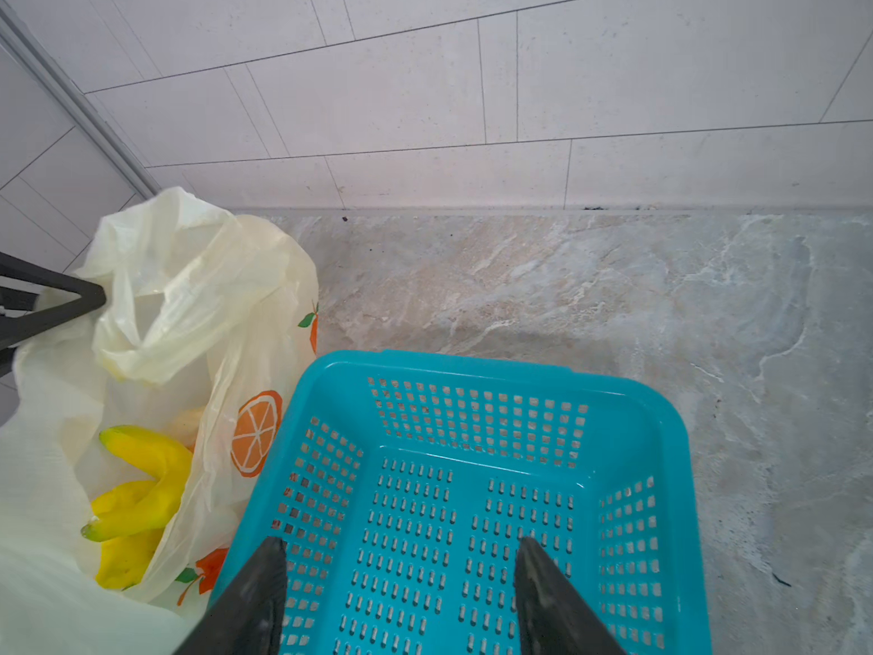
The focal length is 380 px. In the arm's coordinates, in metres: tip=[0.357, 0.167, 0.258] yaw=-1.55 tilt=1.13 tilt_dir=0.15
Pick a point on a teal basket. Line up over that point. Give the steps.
Teal basket: pixel (496, 366)
Spot straight below the gripper: (487, 610)
Offset right in the picture ≈ 0.034 m
Offset up in the picture ≈ 0.129 m
Picture right, in the arm's axes = (cos(yaw), sin(yaw)) = (cos(-1.55), sin(-1.55)) = (0.021, -1.000)
Picture up, in the arm's axes = (-sin(yaw), cos(yaw)) = (1.000, 0.021)
Move = offset right × picture right + offset up × picture up = 0.034 × (0.021, -1.000) + 0.129 × (1.000, 0.021) = (0.130, -0.031) m
Goal = tip + move = (0.357, 0.167) + (0.130, -0.031) = (0.487, 0.136) m
Length of the move = √(0.130² + (-0.031)²) = 0.134 m
Lined up before moving (within 0.02 m)? 0.134 ≥ 0.02, so no
